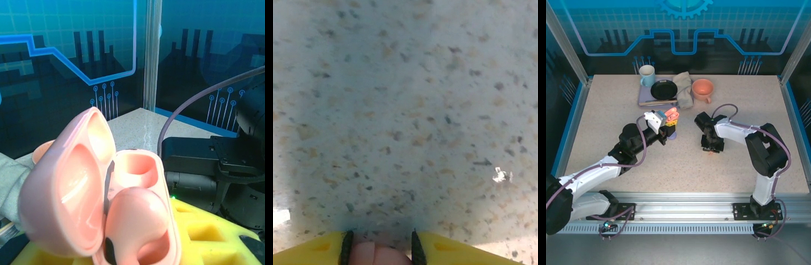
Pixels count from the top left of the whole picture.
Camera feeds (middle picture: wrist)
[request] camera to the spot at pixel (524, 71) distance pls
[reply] 3.1 inches.
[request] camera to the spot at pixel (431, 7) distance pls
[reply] 2.8 inches.
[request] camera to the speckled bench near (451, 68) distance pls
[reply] 3.0 inches.
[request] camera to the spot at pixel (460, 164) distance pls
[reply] 3.4 inches.
